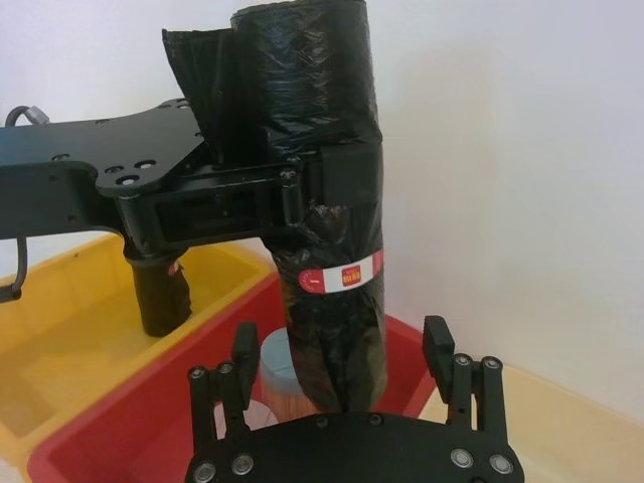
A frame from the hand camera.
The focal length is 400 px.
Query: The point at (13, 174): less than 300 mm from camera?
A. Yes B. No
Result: A.
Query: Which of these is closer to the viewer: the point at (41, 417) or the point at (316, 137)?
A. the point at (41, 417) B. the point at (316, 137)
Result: B.
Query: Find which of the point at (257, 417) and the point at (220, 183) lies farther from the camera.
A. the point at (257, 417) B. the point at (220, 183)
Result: A.
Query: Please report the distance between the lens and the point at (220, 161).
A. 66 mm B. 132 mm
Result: B.
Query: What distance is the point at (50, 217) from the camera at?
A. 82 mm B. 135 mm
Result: B.
